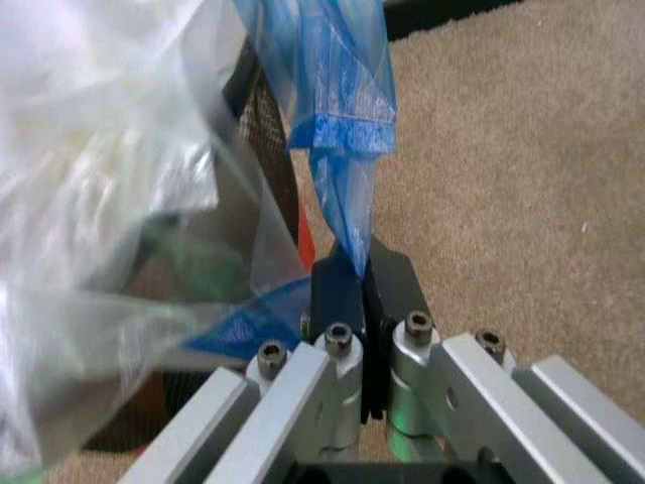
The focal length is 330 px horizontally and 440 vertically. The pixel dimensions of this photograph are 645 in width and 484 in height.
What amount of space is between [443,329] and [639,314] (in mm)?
169

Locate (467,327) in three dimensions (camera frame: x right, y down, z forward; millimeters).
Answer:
(146, 62, 323)

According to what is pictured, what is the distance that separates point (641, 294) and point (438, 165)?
0.699 feet

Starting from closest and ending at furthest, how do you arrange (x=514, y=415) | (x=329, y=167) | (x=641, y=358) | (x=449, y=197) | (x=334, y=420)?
(x=514, y=415), (x=334, y=420), (x=329, y=167), (x=641, y=358), (x=449, y=197)

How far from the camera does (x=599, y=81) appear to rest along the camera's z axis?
1.295ft

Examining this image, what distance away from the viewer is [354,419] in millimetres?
88

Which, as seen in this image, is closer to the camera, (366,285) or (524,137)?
(366,285)

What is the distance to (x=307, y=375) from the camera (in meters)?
0.073

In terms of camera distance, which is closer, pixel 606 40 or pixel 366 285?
pixel 366 285

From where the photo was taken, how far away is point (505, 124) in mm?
406

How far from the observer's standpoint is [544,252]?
0.333 metres

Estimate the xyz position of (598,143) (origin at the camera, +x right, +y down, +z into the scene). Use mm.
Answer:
(315, -85, 365)

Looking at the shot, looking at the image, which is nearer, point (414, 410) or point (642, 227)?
point (414, 410)

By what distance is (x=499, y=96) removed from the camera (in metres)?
0.423

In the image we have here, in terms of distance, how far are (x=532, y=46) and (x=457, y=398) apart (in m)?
0.500

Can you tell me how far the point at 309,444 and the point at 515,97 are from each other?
462mm

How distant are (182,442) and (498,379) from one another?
65 millimetres

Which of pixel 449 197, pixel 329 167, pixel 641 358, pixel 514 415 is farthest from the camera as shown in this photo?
pixel 449 197

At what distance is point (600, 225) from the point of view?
0.330 meters

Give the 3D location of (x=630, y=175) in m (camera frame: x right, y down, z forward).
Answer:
(0.329, -0.054, 0.342)

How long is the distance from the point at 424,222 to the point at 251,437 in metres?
0.350

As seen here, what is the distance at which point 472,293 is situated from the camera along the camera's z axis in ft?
1.095

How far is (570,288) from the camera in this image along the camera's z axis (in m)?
0.313
